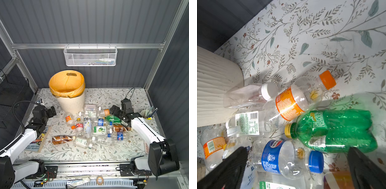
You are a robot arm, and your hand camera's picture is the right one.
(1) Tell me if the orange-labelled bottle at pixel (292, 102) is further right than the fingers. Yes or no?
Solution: No.
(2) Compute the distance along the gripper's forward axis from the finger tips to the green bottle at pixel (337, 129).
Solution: Around 66 millimetres.
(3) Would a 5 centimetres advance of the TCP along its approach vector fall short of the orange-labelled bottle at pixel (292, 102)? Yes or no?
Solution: Yes.
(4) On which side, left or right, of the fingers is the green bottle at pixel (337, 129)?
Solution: Right.
